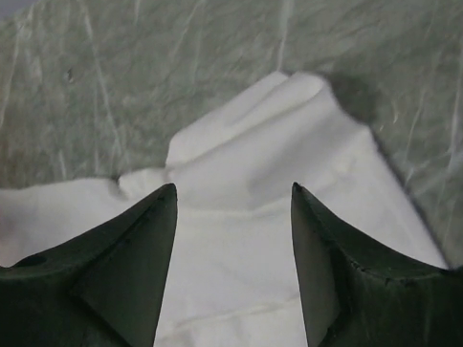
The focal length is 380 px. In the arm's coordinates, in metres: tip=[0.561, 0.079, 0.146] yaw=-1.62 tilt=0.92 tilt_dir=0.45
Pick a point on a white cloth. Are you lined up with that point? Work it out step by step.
White cloth: pixel (231, 319)
Spot straight below the gripper: (336, 159)
Gap right in the picture ≈ -0.089 m
Gap up in the picture ≈ -0.143 m
Picture right, in the arm's axes = (cos(yaw), sin(yaw)) = (cos(-1.62), sin(-1.62)) = (-0.049, -0.999)
Picture up, in the arm's axes = (-sin(yaw), cos(yaw)) = (0.999, -0.049)
Move = gap right × picture right + gap up × picture up = -0.089 × (-0.049, -0.999) + (-0.143) × (0.999, -0.049) = (-0.138, 0.096) m
Goal = tip + move = (0.561, 0.079) + (-0.138, 0.096) = (0.423, 0.175) m
Length of the move = √((-0.138)² + 0.096²) = 0.168 m
Lined up (within 0.02 m)? 0.168 ≥ 0.02, so no
